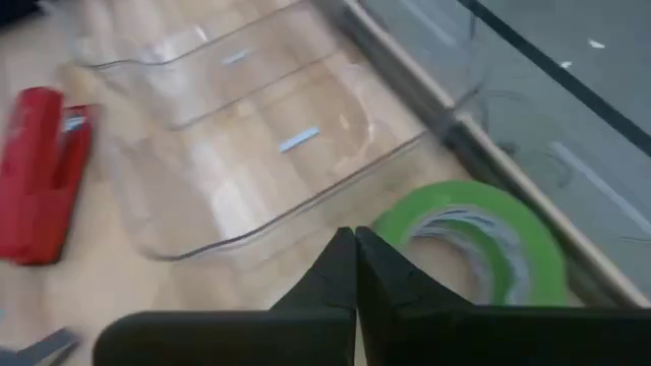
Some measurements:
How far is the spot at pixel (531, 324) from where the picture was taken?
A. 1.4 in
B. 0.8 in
A.
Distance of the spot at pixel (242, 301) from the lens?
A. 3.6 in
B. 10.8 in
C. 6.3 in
B.
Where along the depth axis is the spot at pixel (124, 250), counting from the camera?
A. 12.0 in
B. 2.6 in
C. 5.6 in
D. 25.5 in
A.
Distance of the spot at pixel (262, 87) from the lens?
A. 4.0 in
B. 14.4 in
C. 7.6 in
B.
